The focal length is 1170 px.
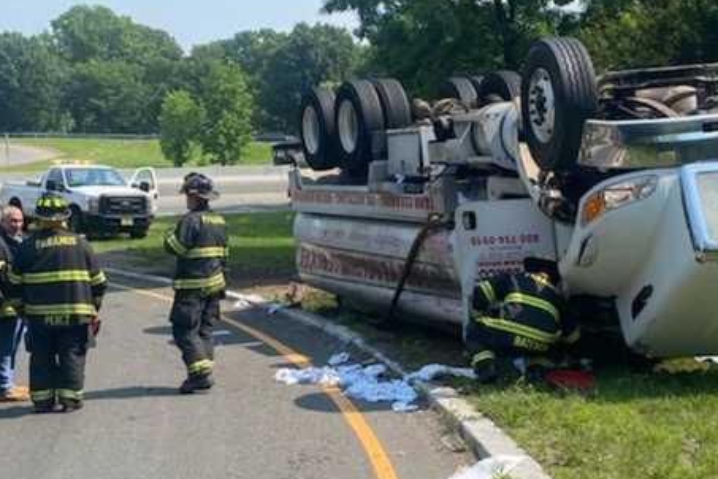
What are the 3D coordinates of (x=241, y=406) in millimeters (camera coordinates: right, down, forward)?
(-903, 1287, 9031)

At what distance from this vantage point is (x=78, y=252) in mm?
8937

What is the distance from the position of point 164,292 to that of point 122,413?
875 cm

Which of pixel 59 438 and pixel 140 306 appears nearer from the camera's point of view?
pixel 59 438

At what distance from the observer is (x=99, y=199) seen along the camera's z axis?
27.4 meters

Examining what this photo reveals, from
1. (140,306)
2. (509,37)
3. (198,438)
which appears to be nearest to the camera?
(198,438)

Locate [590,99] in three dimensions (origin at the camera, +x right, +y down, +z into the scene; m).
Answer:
(1.80, -1.09, 9.04)

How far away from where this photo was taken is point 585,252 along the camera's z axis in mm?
8747

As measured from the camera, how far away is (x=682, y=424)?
291 inches

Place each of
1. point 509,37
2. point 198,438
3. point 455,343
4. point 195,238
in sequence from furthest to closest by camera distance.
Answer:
point 509,37
point 455,343
point 195,238
point 198,438

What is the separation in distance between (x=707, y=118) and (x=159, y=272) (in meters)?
13.4

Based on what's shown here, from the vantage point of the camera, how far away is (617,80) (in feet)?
32.3

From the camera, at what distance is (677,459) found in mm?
6563

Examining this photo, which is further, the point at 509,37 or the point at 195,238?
the point at 509,37

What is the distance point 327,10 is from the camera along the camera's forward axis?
1405 inches

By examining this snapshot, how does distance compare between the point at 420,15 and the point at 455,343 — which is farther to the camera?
the point at 420,15

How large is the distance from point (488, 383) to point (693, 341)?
155 cm

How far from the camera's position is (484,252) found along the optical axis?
9.68m

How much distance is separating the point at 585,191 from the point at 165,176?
5076 cm

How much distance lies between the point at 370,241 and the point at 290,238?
43.7ft

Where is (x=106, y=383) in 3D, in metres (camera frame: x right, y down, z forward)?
(-2.20, 1.25, 10.22)

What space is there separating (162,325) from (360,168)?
3087 millimetres

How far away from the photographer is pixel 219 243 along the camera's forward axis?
9619mm
